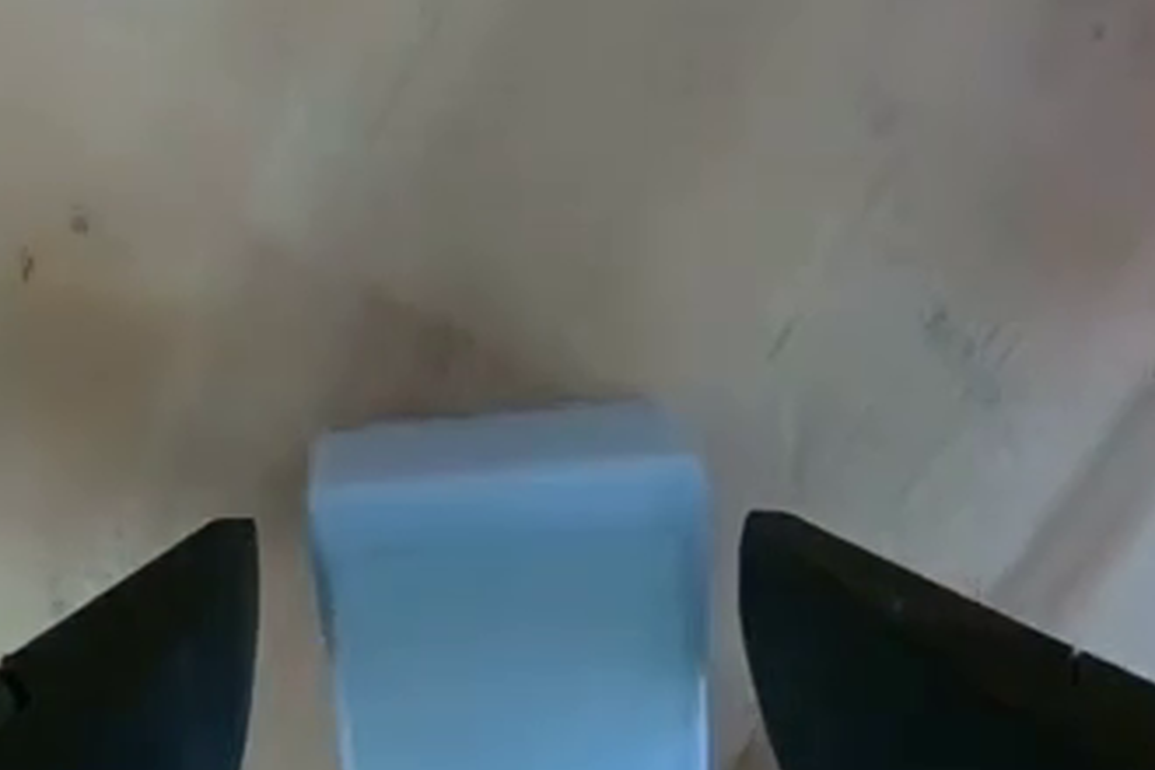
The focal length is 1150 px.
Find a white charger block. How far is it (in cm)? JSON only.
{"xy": [509, 526], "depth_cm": 10.3}
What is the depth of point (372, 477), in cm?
10.3
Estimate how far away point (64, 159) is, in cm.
10.7
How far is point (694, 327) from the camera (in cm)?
11.4
